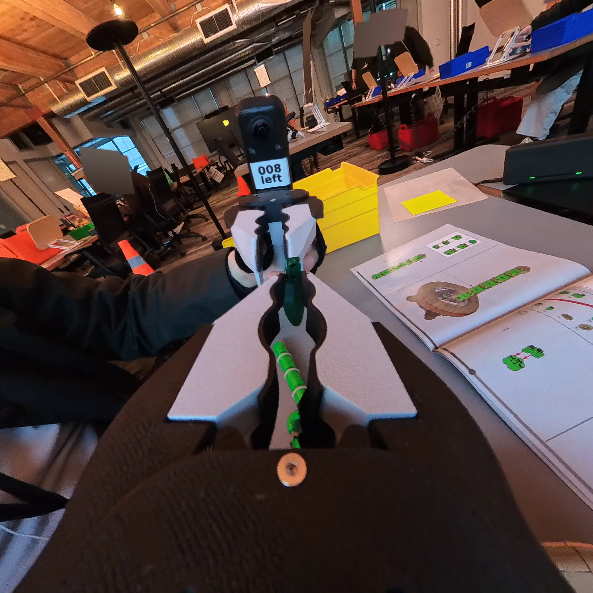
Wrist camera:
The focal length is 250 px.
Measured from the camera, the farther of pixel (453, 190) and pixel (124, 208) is pixel (124, 208).
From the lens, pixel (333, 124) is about 1747 mm away.
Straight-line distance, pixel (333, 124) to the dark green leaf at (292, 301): 2025 mm.
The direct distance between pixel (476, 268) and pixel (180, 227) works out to 4377 mm.
